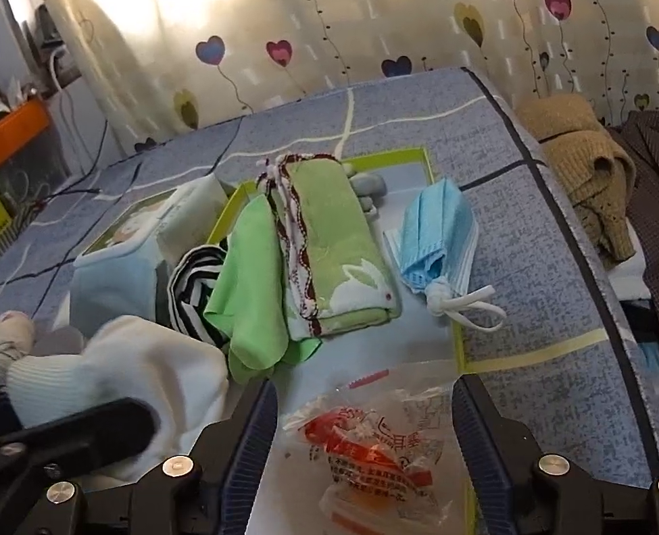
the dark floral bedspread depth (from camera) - No dark floral bedspread in view.
rabbit-print towel position in the image - (343,251)
point (543,270) range from camera - 20.2 centimetres.
point (202,28) depth (from camera) - 55.3 centimetres.
blue face mask (x, y) - (441,238)
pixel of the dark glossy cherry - Can't see any dark glossy cherry.
